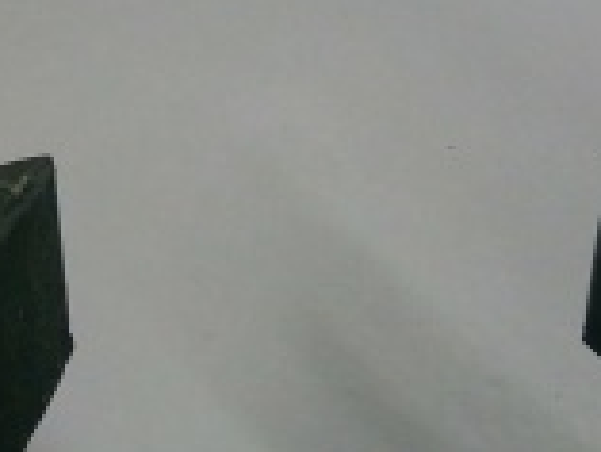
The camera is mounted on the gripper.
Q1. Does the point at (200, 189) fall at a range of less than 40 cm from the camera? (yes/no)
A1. yes

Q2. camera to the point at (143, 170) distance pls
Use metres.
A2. Roughly 0.189 m from the viewpoint.

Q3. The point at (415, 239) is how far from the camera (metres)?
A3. Maybe 0.175 m.

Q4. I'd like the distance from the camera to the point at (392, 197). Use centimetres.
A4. The depth is 18.0 cm.

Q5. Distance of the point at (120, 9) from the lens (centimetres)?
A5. Approximately 21.5 cm.

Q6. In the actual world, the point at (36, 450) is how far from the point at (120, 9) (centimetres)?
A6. Approximately 11.5 cm.

